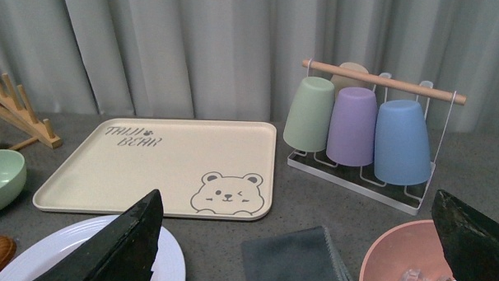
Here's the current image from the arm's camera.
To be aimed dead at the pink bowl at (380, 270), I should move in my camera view down.
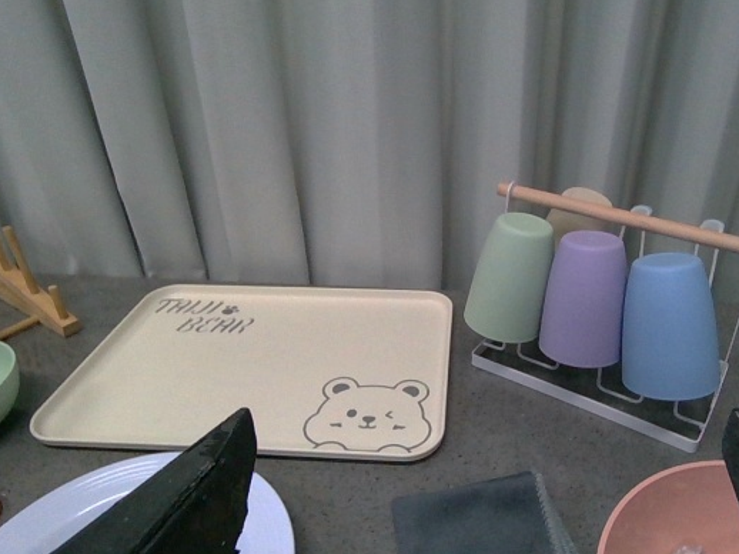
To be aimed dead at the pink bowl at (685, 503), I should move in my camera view down.
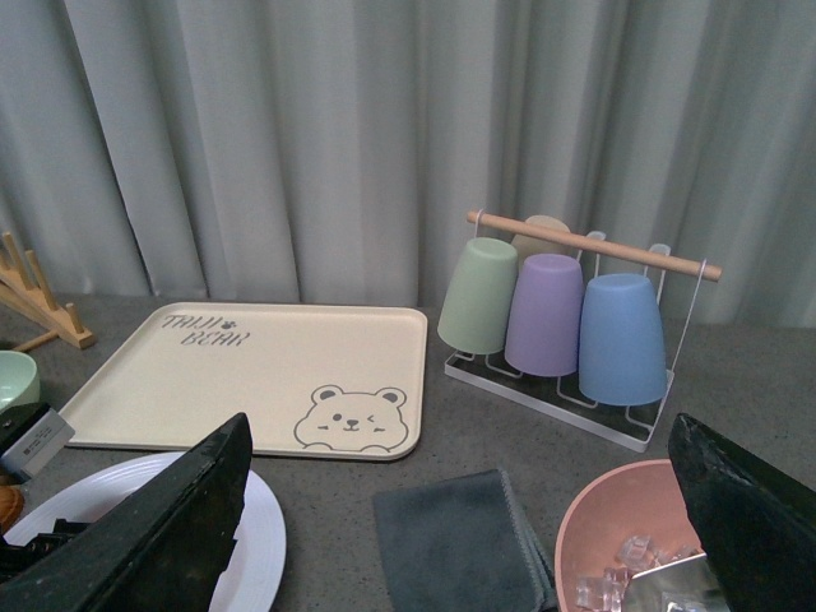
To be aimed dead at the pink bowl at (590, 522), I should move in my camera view down.
